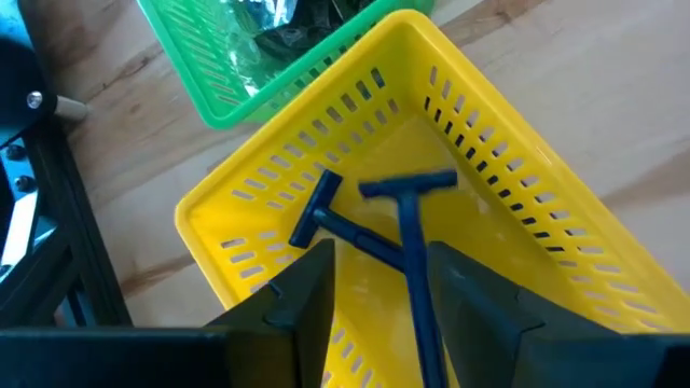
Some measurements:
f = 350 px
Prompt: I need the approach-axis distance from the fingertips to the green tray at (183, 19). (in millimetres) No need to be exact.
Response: 83 millimetres

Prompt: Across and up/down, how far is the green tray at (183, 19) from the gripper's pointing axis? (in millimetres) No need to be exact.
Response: 87 millimetres to the left, 78 millimetres up

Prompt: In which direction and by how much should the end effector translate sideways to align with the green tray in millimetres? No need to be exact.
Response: 87 millimetres to the left

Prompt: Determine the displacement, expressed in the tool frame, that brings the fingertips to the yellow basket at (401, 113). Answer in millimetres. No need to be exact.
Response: 15 millimetres to the right, 36 millimetres up, 75 millimetres forward

